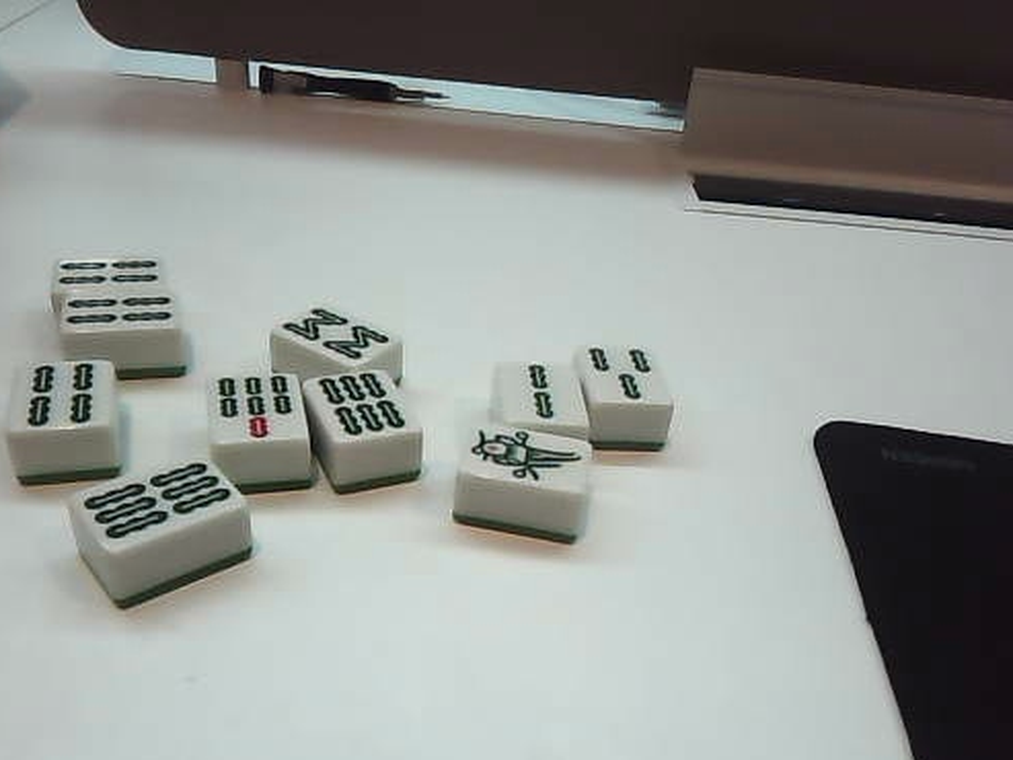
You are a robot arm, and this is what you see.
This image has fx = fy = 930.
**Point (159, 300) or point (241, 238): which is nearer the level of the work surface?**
Point (241, 238).

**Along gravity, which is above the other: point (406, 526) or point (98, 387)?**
Point (98, 387).

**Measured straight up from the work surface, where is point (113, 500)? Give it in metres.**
0.023 m.

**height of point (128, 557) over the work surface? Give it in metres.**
0.019 m.

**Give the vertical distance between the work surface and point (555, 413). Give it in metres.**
0.021 m.

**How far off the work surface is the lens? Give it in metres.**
0.203 m.

